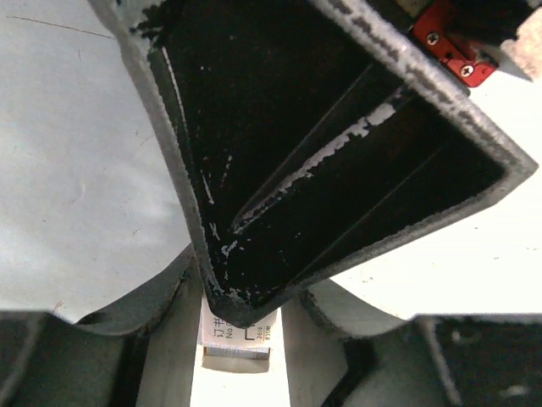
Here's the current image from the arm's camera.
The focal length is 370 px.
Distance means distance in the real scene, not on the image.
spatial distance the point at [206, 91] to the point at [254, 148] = 14 mm
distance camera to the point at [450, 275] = 155 mm
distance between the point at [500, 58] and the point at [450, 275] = 115 mm
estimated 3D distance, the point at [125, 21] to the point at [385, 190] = 53 mm
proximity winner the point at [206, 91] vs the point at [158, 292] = the point at [206, 91]
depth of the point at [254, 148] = 71 mm
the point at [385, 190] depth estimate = 71 mm
